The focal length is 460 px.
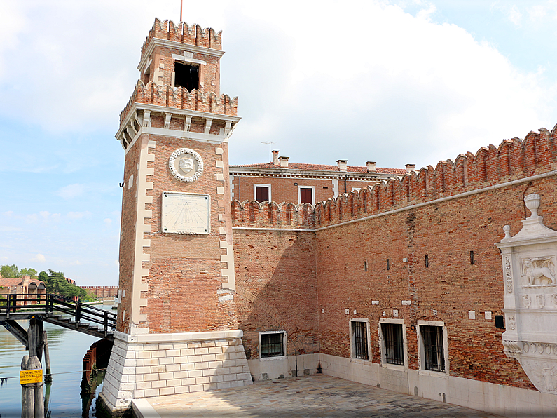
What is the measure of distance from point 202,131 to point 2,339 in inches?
1394

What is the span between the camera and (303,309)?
15.8 m

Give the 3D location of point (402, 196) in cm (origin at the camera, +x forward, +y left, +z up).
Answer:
(1287, -347, 36)

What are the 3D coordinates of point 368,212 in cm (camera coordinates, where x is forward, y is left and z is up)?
(1404, -274, -10)

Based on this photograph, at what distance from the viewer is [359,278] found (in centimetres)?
1421

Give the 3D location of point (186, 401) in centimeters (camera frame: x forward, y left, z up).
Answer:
(1185, 237, -493)

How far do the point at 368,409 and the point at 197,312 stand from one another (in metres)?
5.59

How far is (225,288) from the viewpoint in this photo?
14120 millimetres

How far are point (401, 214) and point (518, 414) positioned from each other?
557cm

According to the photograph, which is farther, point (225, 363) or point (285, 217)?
point (285, 217)

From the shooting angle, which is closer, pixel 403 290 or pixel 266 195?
pixel 403 290

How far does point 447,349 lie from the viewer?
11018 mm

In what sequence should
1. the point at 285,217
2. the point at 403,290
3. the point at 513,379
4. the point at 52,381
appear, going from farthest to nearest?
the point at 52,381
the point at 285,217
the point at 403,290
the point at 513,379

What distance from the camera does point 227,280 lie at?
14.2 meters

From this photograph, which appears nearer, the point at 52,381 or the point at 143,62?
the point at 143,62

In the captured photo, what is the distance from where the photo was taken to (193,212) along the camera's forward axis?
46.0 ft

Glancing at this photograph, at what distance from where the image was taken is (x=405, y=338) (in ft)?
40.3

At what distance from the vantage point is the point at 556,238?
8663 millimetres

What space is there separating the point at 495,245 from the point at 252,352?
27.0 ft

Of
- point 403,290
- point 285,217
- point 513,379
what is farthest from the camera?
point 285,217

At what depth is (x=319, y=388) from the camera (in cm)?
1327

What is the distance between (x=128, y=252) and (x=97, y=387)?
24.4 ft

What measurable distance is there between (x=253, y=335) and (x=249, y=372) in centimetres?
134
